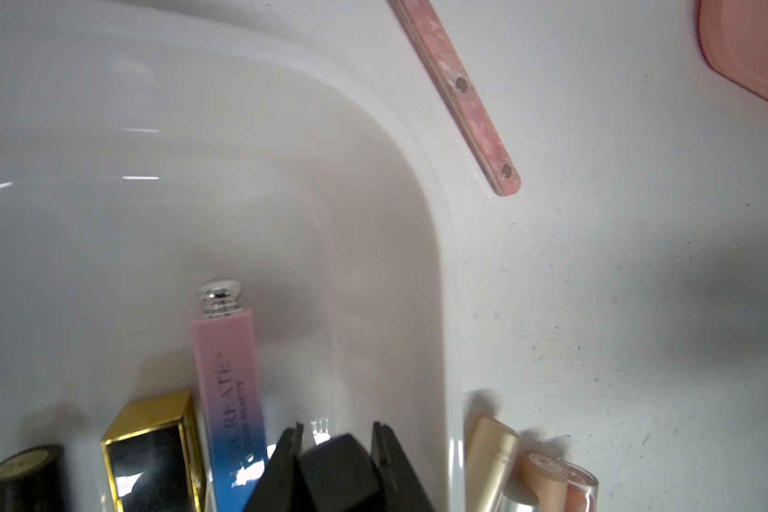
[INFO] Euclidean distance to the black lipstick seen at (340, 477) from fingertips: 23 mm
